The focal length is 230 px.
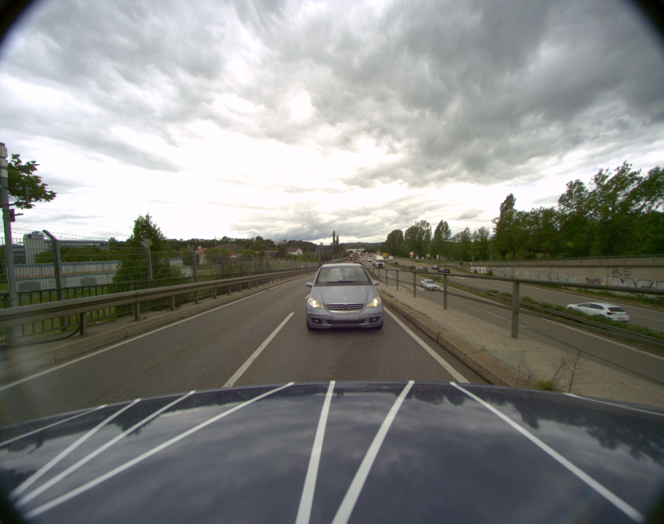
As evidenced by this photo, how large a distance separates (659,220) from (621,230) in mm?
10541

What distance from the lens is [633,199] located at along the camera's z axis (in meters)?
38.3

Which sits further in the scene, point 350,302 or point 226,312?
point 226,312

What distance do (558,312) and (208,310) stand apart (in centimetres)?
2764

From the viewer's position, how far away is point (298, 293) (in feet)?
44.3

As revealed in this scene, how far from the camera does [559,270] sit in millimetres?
36217

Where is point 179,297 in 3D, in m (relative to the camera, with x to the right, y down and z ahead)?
(-5.10, 1.09, 7.74)

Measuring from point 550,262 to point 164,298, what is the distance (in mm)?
60523

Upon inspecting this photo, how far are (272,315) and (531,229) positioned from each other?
58.1 m

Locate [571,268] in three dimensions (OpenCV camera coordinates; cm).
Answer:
(3510, 63, 3429)

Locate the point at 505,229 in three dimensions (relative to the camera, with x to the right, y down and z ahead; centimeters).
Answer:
(4436, -911, 6014)

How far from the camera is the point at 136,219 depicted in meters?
10.8

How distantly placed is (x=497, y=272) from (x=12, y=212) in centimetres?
6260

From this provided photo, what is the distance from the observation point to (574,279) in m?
33.9

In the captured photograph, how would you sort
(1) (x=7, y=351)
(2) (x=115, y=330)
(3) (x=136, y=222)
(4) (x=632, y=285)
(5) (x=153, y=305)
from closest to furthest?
(1) (x=7, y=351)
(2) (x=115, y=330)
(5) (x=153, y=305)
(3) (x=136, y=222)
(4) (x=632, y=285)

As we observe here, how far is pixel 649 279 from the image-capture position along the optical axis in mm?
25615

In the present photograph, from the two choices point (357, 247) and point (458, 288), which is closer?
point (458, 288)

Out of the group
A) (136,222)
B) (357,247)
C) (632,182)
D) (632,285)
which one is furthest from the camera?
(357,247)

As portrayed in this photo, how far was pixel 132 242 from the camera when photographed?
415 inches

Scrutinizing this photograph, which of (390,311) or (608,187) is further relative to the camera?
(608,187)

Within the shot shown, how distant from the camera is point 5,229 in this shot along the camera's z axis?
4.17m

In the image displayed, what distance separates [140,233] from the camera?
10874mm

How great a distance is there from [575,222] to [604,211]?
21.5 feet
